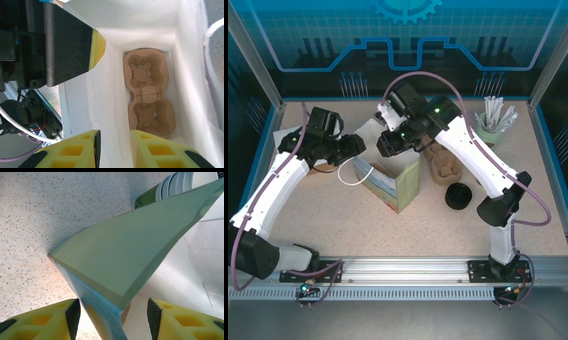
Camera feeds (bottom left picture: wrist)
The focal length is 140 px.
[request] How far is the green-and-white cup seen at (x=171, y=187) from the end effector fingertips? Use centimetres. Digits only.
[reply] 25.0
